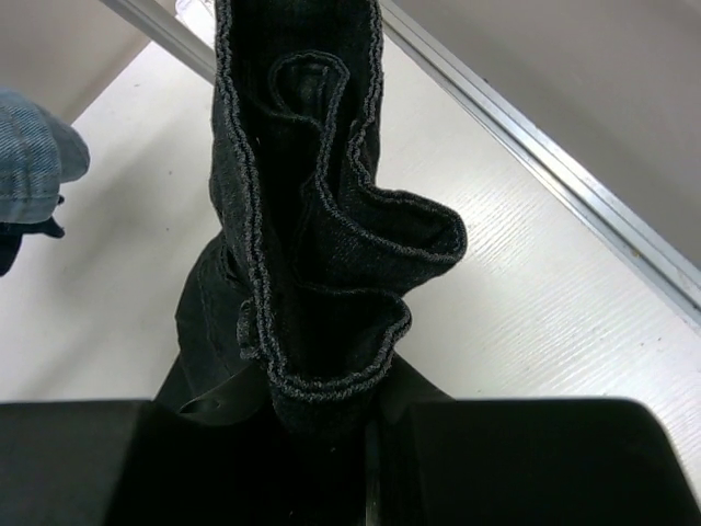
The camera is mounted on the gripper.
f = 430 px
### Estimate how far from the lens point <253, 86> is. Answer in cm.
about 10.8 centimetres

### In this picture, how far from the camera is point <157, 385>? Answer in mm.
about 431 millimetres

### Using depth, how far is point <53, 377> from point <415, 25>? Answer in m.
about 0.542 metres

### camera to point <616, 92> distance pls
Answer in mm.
about 287 millimetres

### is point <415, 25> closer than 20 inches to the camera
yep

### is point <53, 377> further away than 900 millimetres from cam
nope

